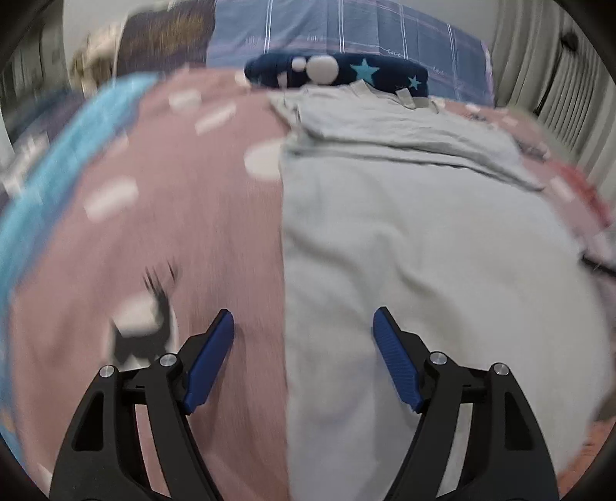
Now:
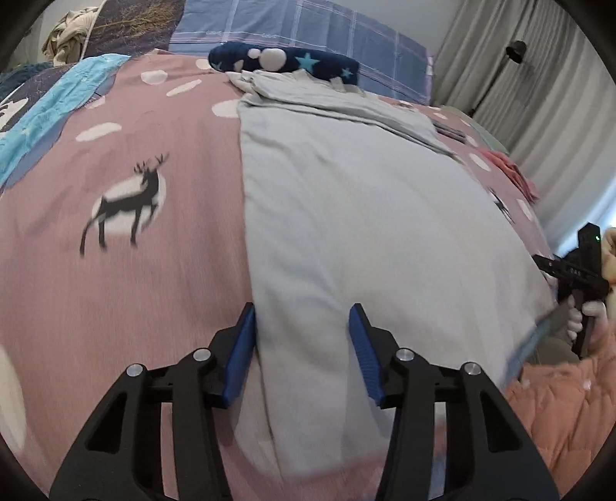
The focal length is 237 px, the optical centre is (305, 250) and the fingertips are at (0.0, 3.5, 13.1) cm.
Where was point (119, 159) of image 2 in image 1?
[128, 256]
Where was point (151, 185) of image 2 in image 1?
[165, 325]
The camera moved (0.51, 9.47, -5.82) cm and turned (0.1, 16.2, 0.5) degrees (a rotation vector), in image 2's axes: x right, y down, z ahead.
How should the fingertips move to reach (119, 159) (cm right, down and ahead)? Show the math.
Match in image 1: (128, 256)
Lens distortion: too large to triangulate
Estimated depth ≈ 16.2 cm
Right of the camera ≈ -17.9 cm
Down from the camera ≈ -8.8 cm
Offset = (right, down, depth) - fingertips = (-17.9, -8.8, 16.2) - (0.0, 3.5, 13.1) = (-17.9, -12.3, 3.1) cm
Would closing now pinch that exact spot? no
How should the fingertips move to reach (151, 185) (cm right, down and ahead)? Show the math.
Match in image 1: (165, 325)
Lens distortion: too large to triangulate
Estimated depth ≈ 15.1 cm
Right of the camera ≈ -12.0 cm
Down from the camera ≈ -5.1 cm
Offset = (right, down, depth) - fingertips = (-12.0, -5.1, 15.1) - (0.0, 3.5, 13.1) = (-12.0, -8.6, 2.0) cm
Would closing now pinch that exact spot? no
